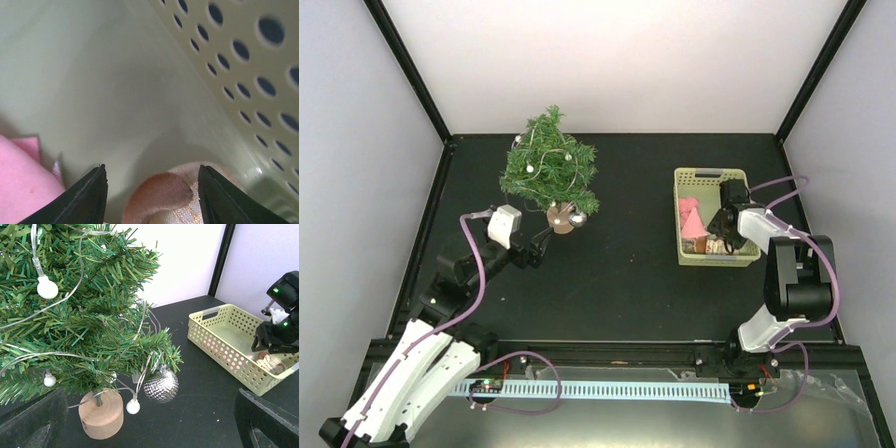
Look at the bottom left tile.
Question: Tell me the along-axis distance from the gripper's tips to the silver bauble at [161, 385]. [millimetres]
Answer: Close to 110 mm.

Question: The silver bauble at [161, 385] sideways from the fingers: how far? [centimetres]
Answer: Close to 1.2 cm right.

